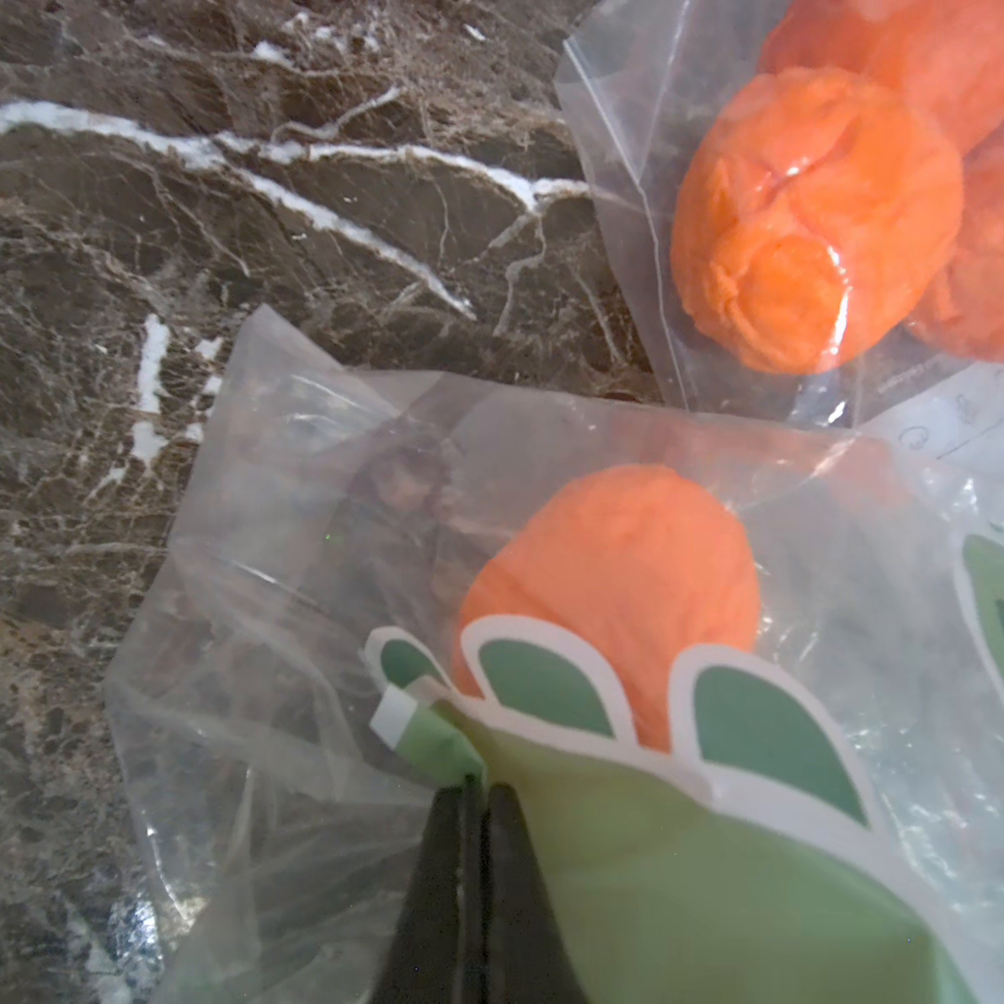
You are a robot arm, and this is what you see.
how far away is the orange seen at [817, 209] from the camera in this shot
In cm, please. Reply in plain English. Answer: The orange seen at [817, 209] has a depth from the camera of 13.5 cm.
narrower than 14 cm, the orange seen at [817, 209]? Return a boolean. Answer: true
